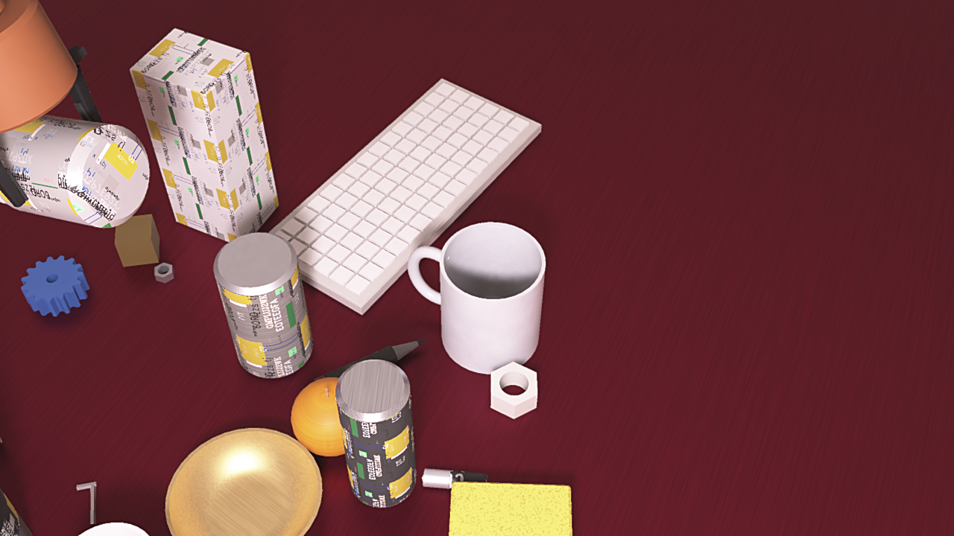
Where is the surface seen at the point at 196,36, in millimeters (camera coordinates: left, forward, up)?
(243, 902, 200)

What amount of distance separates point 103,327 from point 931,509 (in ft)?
2.352

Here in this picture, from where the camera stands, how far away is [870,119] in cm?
112.5

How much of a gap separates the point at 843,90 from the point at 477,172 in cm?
43.4

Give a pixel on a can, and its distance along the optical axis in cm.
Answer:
(264, 304), 81.9 cm

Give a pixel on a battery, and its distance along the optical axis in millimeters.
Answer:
(449, 477), 824 millimeters

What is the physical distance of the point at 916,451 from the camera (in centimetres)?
85.9

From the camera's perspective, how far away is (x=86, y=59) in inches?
46.33

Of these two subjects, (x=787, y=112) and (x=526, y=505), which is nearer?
(x=526, y=505)

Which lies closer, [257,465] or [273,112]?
[257,465]

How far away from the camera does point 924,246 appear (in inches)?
39.64

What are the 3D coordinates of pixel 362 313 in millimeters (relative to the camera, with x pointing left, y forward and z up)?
(104, 942, -41)

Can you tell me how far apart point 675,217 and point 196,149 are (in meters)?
0.460

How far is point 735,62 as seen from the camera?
46.70 inches

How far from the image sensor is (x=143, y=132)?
3.607 feet

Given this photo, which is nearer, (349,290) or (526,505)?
(526,505)

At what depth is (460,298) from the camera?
83.9 centimetres

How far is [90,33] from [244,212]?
1.295 ft

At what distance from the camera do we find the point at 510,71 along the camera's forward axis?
1.172 meters
